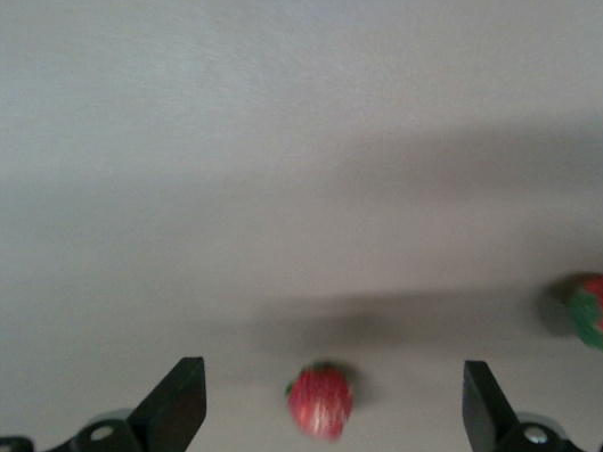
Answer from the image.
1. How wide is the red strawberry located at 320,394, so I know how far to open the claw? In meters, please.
roughly 0.031 m
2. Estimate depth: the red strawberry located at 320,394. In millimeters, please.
Roughly 211 mm.
